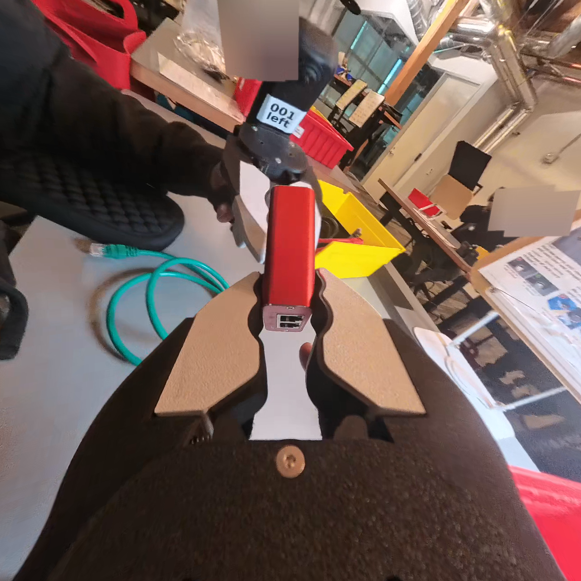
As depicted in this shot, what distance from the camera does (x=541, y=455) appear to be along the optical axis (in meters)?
1.440

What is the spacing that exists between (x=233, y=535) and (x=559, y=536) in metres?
0.521

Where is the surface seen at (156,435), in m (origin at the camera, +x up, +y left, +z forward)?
(-0.034, 0.032, 0.058)

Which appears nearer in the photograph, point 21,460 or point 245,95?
point 21,460

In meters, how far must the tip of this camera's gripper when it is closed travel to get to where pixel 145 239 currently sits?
0.218

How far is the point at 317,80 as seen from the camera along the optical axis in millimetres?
194

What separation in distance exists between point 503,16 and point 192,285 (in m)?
5.132

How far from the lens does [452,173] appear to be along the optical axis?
1.890 meters

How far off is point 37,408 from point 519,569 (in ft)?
0.775

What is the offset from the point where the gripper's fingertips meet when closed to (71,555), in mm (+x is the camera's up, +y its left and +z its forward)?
(-50, 34, -106)

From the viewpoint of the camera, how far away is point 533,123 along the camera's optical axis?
3845 millimetres

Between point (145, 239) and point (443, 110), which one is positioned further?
point (443, 110)

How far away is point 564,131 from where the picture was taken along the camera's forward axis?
11.588ft

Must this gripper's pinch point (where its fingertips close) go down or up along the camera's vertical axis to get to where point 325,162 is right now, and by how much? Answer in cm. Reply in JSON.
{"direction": "up", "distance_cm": 47.8}

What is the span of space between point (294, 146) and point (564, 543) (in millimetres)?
578

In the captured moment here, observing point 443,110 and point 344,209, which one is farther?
point 443,110

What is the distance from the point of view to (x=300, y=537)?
4.0 cm

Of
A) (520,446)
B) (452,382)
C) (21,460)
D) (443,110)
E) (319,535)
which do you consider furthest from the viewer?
(443,110)

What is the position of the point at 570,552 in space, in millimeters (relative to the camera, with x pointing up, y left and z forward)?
(-322, -345, 300)

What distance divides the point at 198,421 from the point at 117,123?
0.351m

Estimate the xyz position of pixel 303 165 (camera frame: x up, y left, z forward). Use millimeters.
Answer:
(123, -13, 240)

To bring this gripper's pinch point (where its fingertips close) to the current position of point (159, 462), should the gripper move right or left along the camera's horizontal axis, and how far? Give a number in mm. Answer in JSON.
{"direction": "left", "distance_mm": 26}

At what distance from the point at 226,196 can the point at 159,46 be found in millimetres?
903

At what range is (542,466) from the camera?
1.423 meters

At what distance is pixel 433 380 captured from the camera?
70mm

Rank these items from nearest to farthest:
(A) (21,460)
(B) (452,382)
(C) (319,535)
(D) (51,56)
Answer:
(C) (319,535), (B) (452,382), (A) (21,460), (D) (51,56)

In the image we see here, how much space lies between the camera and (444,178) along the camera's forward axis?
1.960 m
